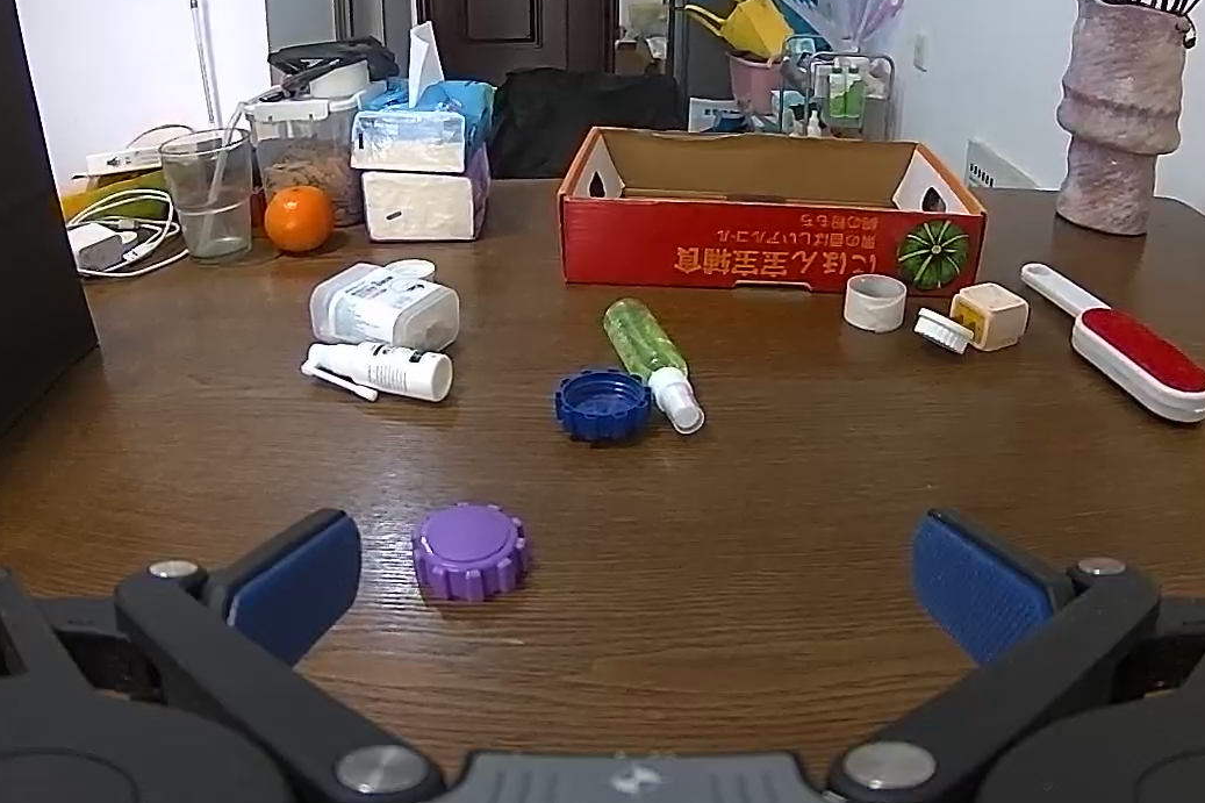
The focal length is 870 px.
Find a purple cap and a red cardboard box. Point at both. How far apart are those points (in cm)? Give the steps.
Purple cap: at (471, 551), depth ~ 36.8 cm
Red cardboard box: at (767, 249), depth ~ 64.7 cm
Gap in the image plane ~ 22.6 cm
Depth gap = 64.7 - 36.8 = 27.9 cm
Straight-line distance = sqrt(gap in the image plane**2 + depth gap**2) = sqrt(22.6**2 + 27.9**2) = 35.9 cm
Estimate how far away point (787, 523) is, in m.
0.414
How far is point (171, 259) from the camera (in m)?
0.712
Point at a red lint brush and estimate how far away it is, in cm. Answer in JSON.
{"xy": [1127, 359], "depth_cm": 51.2}
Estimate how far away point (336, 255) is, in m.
0.724
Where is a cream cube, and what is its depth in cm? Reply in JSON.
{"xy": [988, 318], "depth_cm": 56.4}
